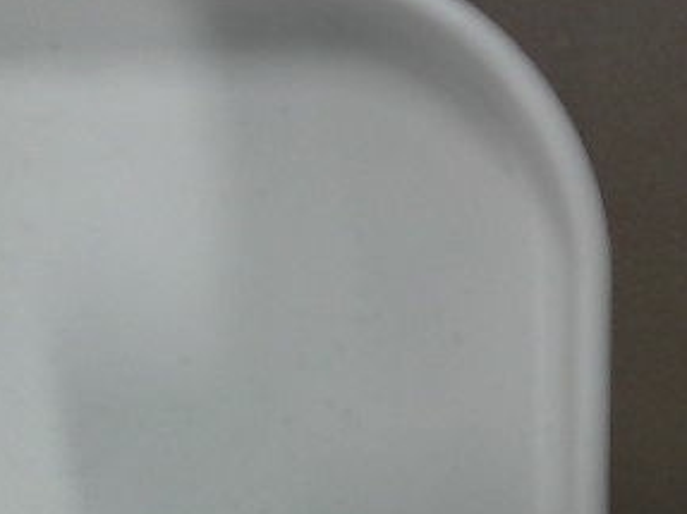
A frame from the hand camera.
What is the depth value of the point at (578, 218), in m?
About 0.158 m
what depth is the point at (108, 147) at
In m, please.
About 0.172 m
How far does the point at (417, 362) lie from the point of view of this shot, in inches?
About 6.6 in
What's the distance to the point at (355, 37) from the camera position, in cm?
About 16.1 cm
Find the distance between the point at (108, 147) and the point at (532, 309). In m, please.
About 0.067 m
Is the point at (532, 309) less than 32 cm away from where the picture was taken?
Yes
